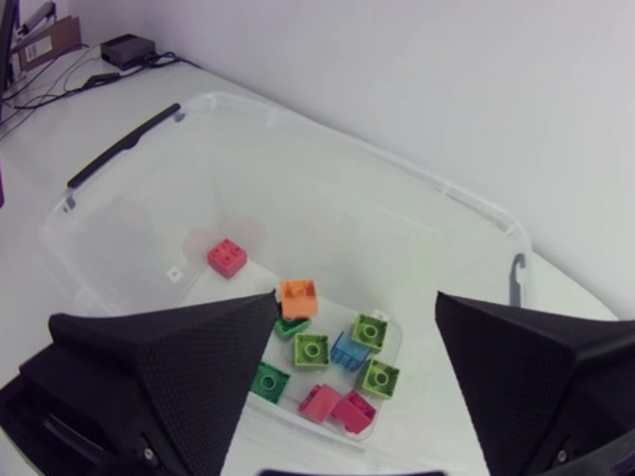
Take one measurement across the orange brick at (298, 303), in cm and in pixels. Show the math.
True size ≈ 3.6 cm
Edge pixels: (298, 280), (298, 319)
Size in pixels = 319 - 280 = 39 px
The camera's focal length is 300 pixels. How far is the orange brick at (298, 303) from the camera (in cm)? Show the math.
Distance = focal length * true size / size in pixels = 300 * 3.6 / 39 = 27.7 cm
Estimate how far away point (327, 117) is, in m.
0.537
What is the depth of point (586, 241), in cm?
40.9
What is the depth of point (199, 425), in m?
0.051
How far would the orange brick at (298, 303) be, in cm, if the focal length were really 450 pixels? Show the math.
Distance = focal length * true size / size in pixels = 450 * 3.6 / 39 = 41.5 cm
